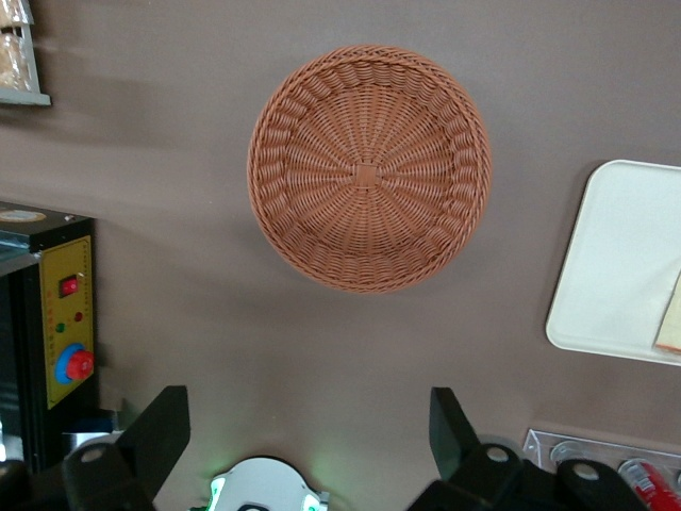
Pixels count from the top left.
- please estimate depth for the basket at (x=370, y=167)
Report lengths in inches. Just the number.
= 21.1
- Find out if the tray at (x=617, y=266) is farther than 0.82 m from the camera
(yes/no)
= No.
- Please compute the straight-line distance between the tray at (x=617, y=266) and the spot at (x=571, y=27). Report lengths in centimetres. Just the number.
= 30.9
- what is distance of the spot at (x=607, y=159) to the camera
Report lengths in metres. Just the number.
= 0.518
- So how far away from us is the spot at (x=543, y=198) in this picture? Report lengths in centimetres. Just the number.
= 53.9
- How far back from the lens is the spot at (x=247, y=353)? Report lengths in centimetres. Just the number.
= 64.0
